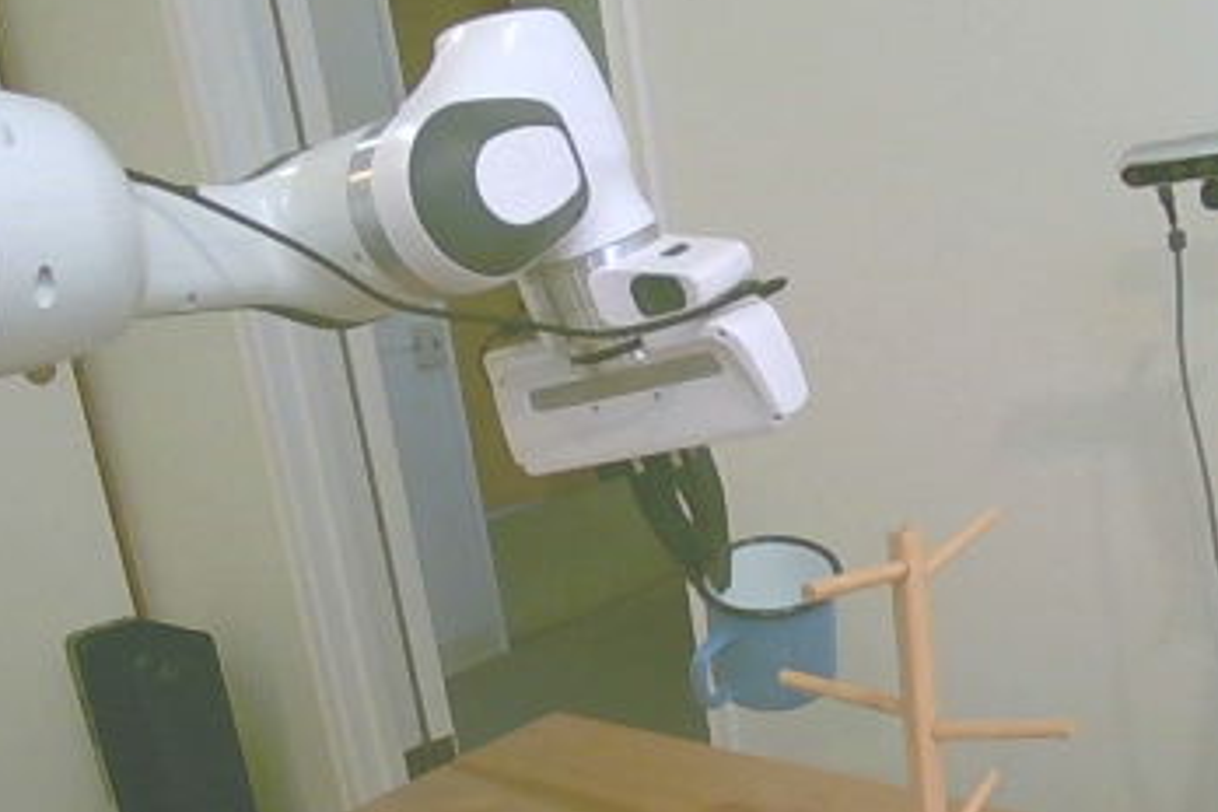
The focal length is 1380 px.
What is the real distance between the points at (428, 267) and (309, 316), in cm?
10.7
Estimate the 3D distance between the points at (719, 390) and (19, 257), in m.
0.372
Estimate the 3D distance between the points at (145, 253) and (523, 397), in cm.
30.7
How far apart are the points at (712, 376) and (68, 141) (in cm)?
35.1
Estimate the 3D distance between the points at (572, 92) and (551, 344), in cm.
13.7
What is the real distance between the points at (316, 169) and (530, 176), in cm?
11.3
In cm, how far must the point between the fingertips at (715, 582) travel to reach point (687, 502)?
6.1
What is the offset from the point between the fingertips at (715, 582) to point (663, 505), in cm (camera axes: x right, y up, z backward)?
-3.1, 4.7, 2.4
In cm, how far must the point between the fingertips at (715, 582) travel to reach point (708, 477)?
7.0
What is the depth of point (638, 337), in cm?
78.6
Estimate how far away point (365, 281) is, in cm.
70.6
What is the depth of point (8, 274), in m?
0.487
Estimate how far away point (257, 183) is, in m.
0.718
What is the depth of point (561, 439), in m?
0.840
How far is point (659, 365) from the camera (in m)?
0.787
